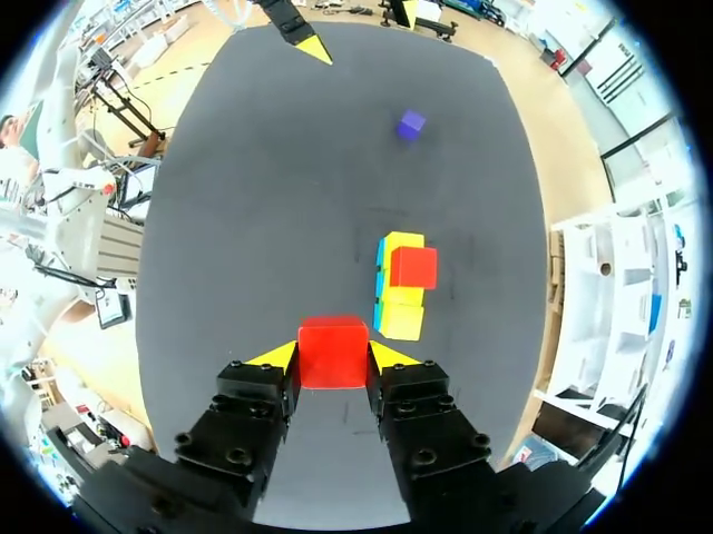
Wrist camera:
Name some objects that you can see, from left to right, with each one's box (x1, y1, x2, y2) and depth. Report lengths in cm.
1. yellow cube: [379, 301, 424, 342], 19.1 cm
2. yellow cube: [380, 270, 424, 307], 19.3 cm
3. yellow cube: [382, 231, 426, 270], 19.8 cm
4. purple cube: [397, 110, 426, 141], 28.3 cm

